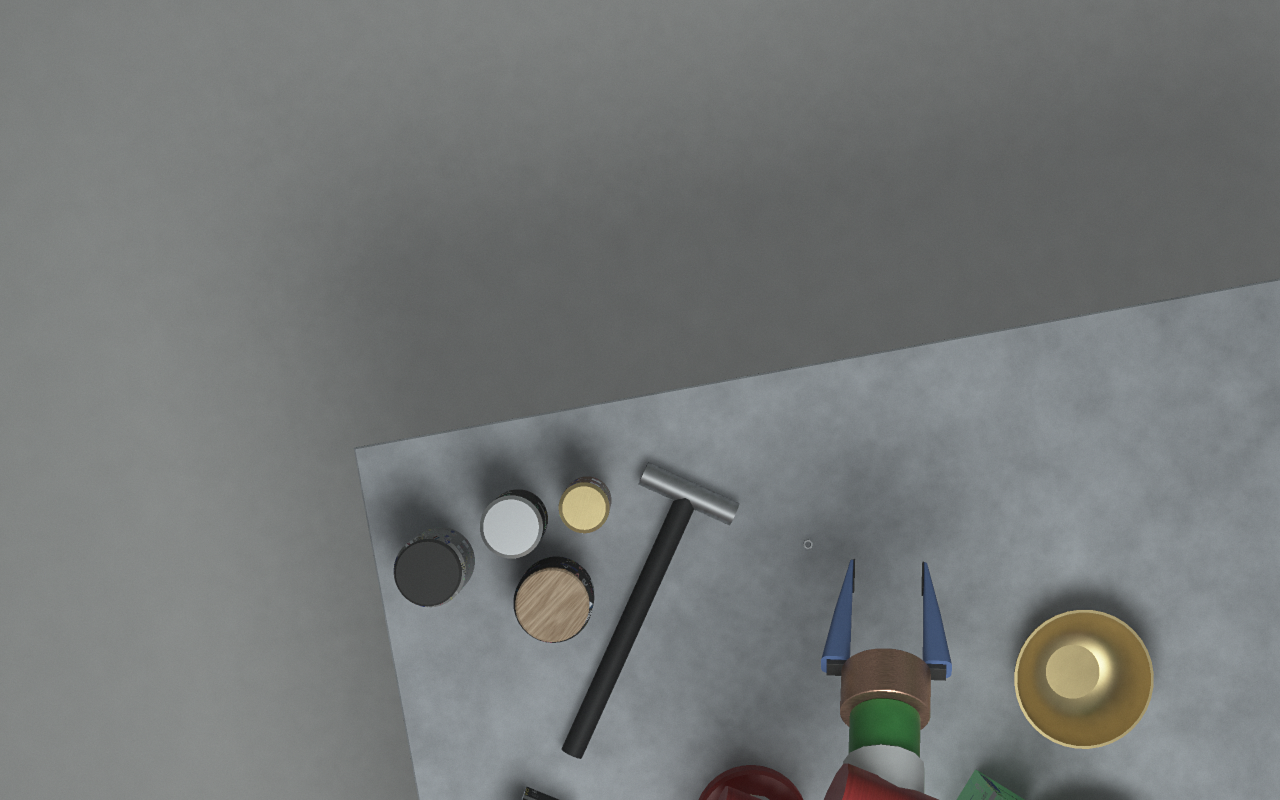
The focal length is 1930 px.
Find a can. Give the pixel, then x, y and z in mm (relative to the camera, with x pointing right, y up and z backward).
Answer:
[585, 504], at (-56, -108, -1996)

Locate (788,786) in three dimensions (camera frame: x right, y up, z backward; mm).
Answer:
(162, -421, -2099)

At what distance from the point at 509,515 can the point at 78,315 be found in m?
1.304

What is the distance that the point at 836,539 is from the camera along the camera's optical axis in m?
2.131

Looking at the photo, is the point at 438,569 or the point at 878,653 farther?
the point at 438,569

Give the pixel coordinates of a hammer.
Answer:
(644, 591)

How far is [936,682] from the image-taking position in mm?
2132

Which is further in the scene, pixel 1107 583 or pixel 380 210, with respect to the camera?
pixel 380 210

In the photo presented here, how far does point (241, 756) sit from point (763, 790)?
1230 mm

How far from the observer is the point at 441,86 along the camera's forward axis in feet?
9.976

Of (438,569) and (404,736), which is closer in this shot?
(438,569)

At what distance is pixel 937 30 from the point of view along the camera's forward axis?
3040mm

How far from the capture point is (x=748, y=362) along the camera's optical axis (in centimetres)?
304.5

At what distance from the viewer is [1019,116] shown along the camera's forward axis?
304.1 centimetres

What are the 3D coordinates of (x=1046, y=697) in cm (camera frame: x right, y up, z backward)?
(44.8, -32.8, -212.6)

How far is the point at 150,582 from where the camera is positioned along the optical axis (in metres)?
3.048

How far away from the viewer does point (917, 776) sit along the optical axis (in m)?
1.717

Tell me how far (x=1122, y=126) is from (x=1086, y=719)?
1241 millimetres

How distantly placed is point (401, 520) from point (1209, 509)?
2.929ft
